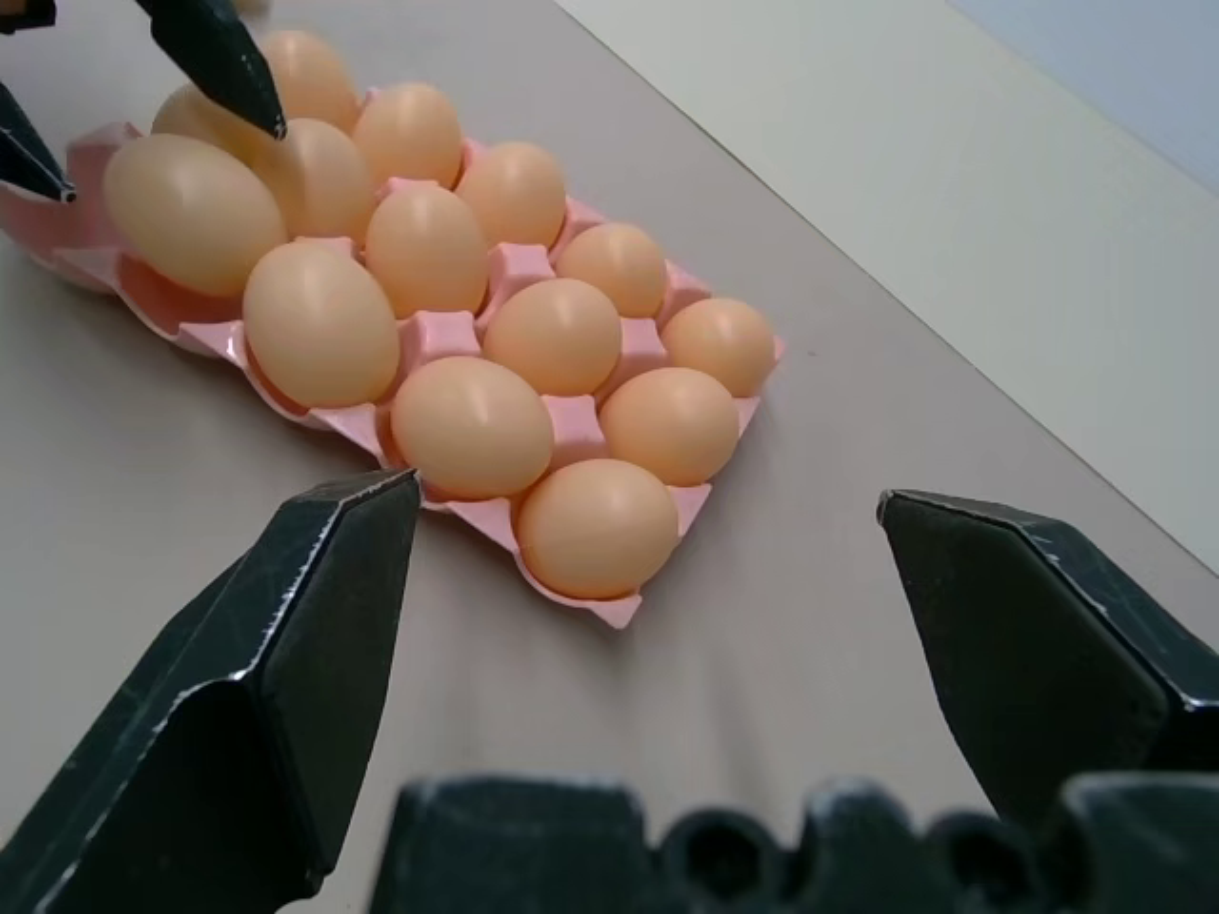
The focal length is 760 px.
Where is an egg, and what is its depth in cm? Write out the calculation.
Pixel: (197, 214)
Edges: (143, 260), (234, 158)
Apparent size = sqrt((234 - 143)^2 + (260 - 158)^2) = 137 px
Real size ≈ 4.0 cm
Depth = focal length * real size / apparent size = 760 * 4.0 / 137 = 22.2 cm
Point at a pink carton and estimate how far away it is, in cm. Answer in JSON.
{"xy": [73, 238], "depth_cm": 21.8}
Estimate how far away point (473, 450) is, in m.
0.199
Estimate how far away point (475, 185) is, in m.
0.265
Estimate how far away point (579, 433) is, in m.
0.225
